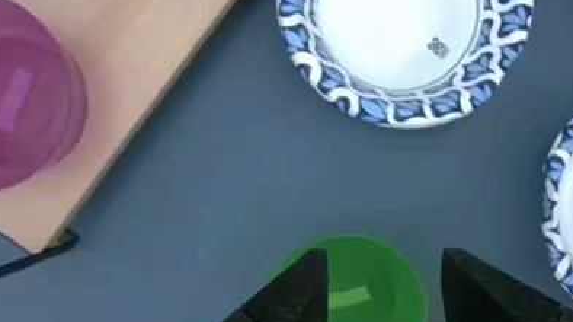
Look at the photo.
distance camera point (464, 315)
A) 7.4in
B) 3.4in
B) 3.4in
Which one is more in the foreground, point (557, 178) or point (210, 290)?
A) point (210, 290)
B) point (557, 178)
B) point (557, 178)
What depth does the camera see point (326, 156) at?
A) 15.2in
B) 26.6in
A) 15.2in
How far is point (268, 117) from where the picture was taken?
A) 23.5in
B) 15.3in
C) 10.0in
B) 15.3in
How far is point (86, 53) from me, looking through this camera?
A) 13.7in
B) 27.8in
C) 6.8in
A) 13.7in
